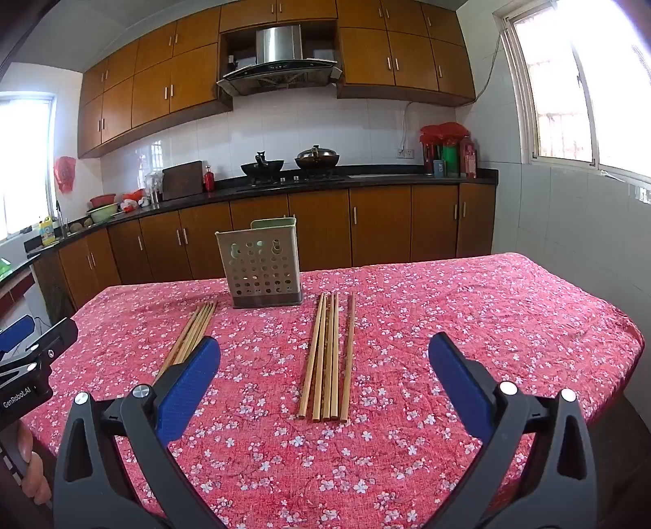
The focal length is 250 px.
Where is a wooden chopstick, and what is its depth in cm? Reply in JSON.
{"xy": [322, 324], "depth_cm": 37.0}
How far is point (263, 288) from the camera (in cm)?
42.5
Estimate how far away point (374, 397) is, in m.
0.239
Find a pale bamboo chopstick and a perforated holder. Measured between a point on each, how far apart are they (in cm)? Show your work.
Pale bamboo chopstick: at (322, 298), depth ≈ 44.5 cm
Perforated holder: at (261, 256), depth ≈ 39.9 cm
Difference across the image ≈ 12.3 cm
Depth difference = 44.5 − 39.9 = 4.6 cm
Distance = √(difference across the image² + depth difference²) = √(12.3² + 4.6²) = 13.1 cm
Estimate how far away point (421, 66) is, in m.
1.368
